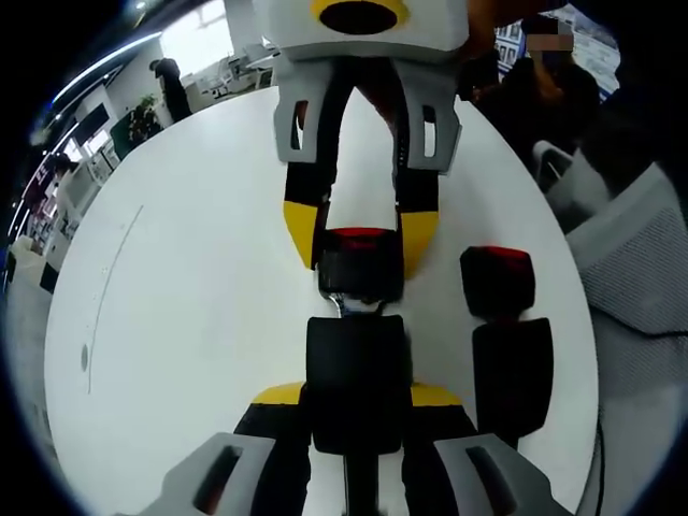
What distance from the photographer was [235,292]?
153mm

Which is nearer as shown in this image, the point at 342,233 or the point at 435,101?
the point at 435,101

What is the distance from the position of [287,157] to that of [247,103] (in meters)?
0.420

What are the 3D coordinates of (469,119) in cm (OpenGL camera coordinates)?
(19.3, 25.2, -27.9)

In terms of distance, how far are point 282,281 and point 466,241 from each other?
0.477 ft

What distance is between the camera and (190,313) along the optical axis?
146 millimetres

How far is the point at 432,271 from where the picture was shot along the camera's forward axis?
0.512 ft

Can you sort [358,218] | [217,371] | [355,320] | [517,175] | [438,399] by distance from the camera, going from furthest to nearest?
[517,175] → [358,218] → [217,371] → [355,320] → [438,399]

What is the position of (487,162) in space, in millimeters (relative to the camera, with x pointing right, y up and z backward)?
(164, 133, -219)

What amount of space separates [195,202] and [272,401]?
0.760ft

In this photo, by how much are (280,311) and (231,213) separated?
0.114 metres

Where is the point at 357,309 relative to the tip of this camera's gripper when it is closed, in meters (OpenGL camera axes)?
(-0.001, 0.036, -0.019)

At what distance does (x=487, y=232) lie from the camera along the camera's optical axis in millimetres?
171

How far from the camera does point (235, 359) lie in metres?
0.131

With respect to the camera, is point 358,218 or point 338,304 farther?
point 358,218

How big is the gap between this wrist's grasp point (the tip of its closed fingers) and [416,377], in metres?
0.037

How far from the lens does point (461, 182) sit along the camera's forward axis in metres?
0.200

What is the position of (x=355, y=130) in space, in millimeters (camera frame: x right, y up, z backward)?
(3, 177, -247)

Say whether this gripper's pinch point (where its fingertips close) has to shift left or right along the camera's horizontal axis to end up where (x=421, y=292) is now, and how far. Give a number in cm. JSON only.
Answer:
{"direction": "right", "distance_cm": 4.3}

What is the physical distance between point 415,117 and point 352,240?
3.17 inches

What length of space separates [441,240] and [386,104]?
0.108m

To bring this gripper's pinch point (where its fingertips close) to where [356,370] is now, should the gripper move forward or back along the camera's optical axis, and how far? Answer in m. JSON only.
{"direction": "back", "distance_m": 0.020}

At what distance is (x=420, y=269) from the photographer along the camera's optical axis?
0.157 metres

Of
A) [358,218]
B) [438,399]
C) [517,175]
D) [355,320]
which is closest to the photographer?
[438,399]

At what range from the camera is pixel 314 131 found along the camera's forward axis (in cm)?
10.1

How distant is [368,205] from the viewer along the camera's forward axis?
0.608 ft

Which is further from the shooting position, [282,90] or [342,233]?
[342,233]
